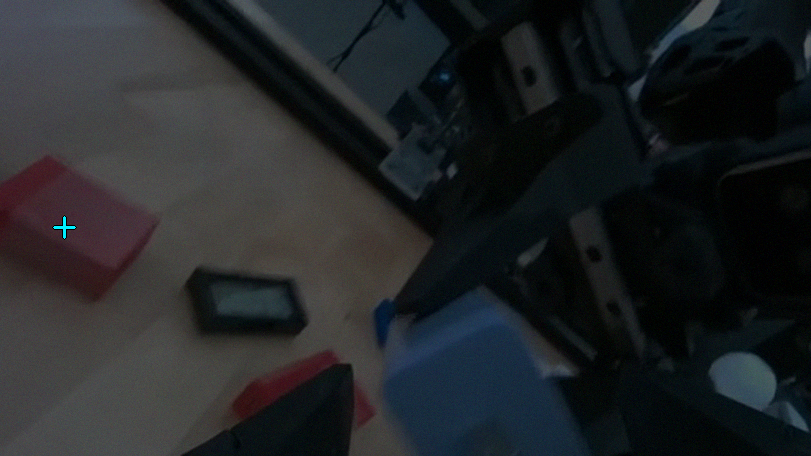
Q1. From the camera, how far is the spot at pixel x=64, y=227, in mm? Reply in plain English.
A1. Roughly 221 mm.

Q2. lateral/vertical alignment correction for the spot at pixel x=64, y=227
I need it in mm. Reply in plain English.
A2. Shift it 173 mm left and 6 mm up.

